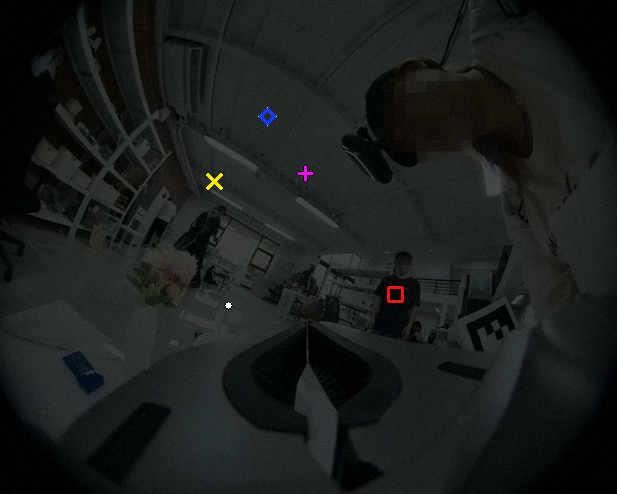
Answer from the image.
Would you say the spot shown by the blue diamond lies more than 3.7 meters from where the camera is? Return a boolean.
False

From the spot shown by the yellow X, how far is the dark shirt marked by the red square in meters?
5.43 meters

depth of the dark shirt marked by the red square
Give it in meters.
1.44 meters

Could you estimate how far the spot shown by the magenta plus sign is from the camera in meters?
2.79 meters

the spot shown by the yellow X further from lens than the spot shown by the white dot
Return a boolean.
True

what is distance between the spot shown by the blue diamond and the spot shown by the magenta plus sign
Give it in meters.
1.29 meters

